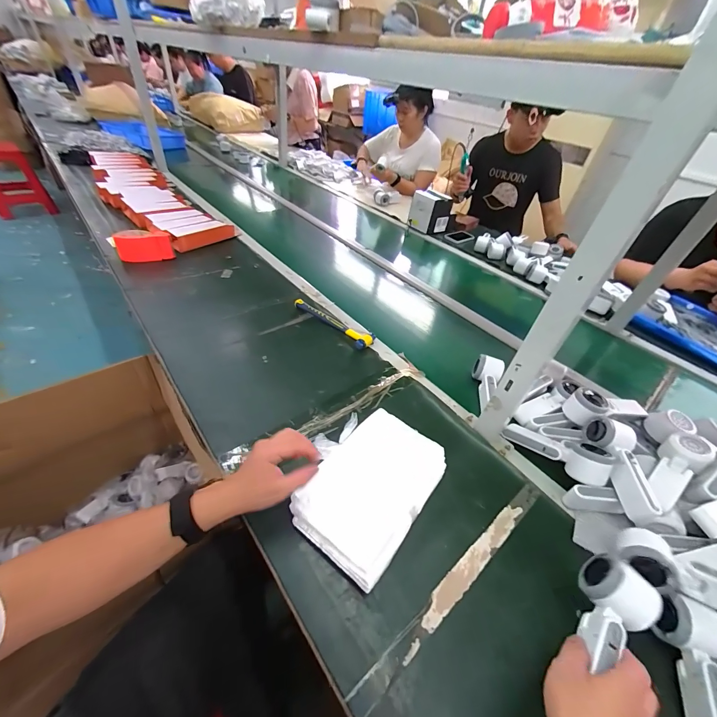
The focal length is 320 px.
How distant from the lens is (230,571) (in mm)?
610

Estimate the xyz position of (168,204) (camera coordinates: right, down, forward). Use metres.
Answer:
(-0.710, -0.574, 1.184)

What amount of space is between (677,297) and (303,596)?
1.460 m

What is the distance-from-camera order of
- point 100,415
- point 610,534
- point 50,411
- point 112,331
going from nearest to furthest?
1. point 610,534
2. point 50,411
3. point 100,415
4. point 112,331

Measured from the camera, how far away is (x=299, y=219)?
1520 mm

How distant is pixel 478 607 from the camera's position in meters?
0.402

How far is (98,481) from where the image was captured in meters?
0.926

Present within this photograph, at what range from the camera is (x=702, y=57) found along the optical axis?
0.862ft

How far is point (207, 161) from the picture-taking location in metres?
2.021

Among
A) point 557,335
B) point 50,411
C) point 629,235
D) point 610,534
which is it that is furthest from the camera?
point 50,411

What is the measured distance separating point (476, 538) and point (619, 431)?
0.306 meters

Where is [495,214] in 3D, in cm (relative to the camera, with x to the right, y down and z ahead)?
(71.3, -74.7, 165.1)

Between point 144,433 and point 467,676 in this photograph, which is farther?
point 144,433

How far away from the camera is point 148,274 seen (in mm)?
915

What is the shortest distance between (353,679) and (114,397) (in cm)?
82.3

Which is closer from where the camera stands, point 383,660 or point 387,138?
point 383,660

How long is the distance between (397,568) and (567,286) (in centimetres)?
43.3

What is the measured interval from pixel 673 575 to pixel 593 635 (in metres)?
0.150

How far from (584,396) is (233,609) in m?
0.764

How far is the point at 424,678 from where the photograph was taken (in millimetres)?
354

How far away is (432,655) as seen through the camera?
1.211 feet

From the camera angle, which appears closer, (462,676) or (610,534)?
(462,676)

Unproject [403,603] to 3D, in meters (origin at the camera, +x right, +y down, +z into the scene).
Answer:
(0.057, 0.314, 0.406)
